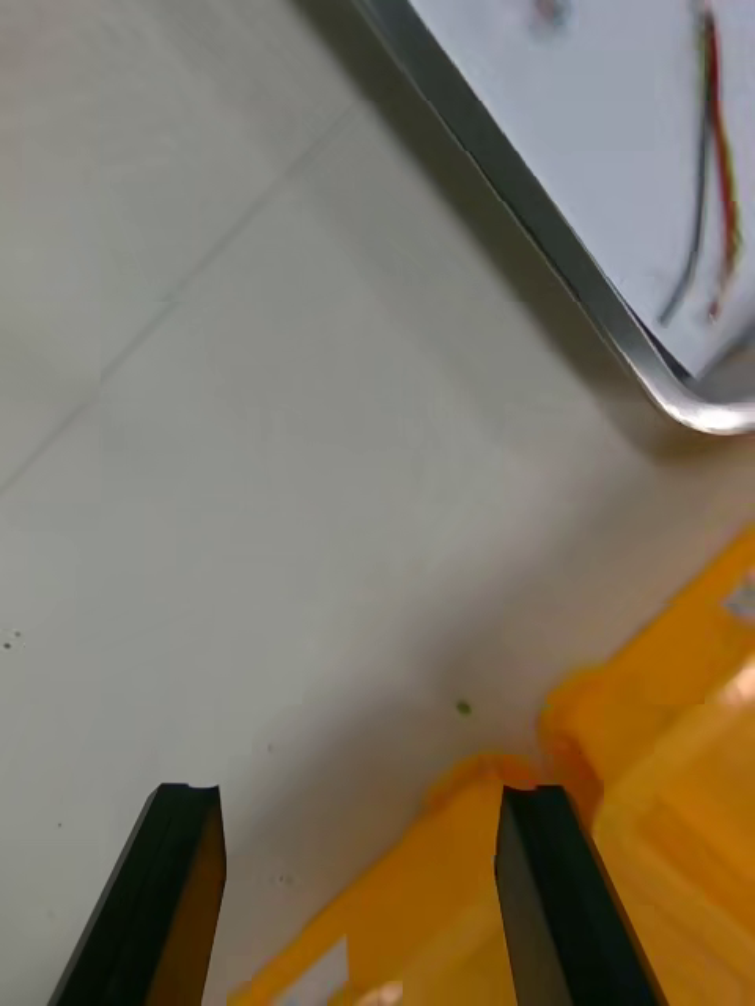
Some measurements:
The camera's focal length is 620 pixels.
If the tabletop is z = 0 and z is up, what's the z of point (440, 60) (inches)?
about 0.0 inches
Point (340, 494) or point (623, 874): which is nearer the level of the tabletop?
point (340, 494)
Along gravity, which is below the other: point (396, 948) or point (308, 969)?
point (308, 969)
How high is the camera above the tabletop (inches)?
about 8.9 inches
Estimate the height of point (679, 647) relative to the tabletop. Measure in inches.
about 1.0 inches
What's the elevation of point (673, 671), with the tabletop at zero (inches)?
about 1.4 inches
